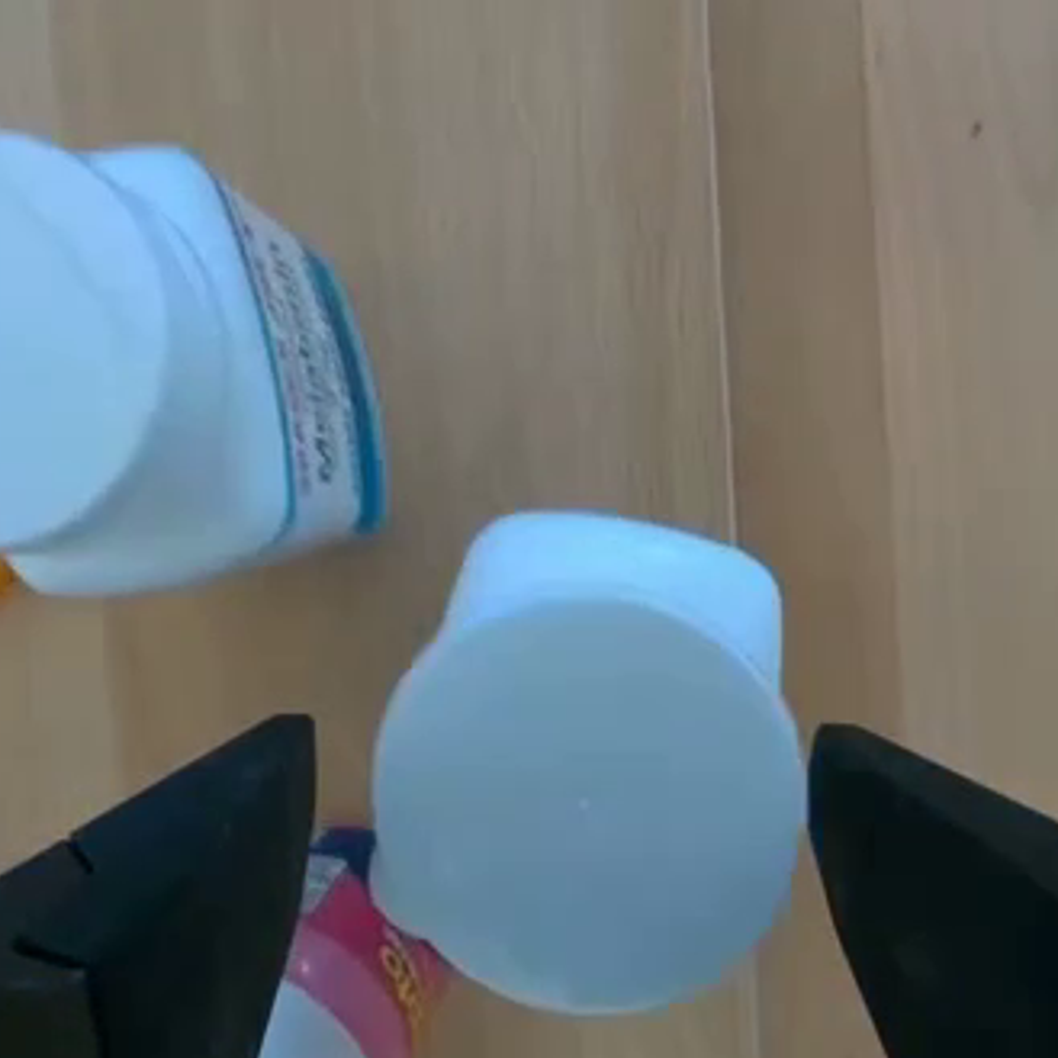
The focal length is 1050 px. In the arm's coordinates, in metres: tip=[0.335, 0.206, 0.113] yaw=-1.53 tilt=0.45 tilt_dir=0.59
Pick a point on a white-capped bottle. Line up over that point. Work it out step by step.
White-capped bottle: pixel (593, 789)
Spot straight below the gripper: (568, 769)
Offset right in the picture ≈ 0.005 m
Offset up in the picture ≈ 0.001 m
Picture right, in the arm's axes = (cos(yaw), sin(yaw)) = (cos(-1.53), sin(-1.53)) = (0.041, -0.999)
Picture up, in the arm's axes = (-sin(yaw), cos(yaw)) = (0.999, 0.041)
Move = offset right * picture right + offset up * picture up = 0.005 * (0.041, -0.999) + 0.001 * (0.999, 0.041) = (0.001, -0.005) m
Target = tip + move = (0.335, 0.206) + (0.001, -0.005) = (0.336, 0.201) m
Length of the move = sqrt(0.001^2 + (-0.005)^2) = 0.005 m
Lined up before the move (within 0.02 m)? 0.005 < 0.02, so yes
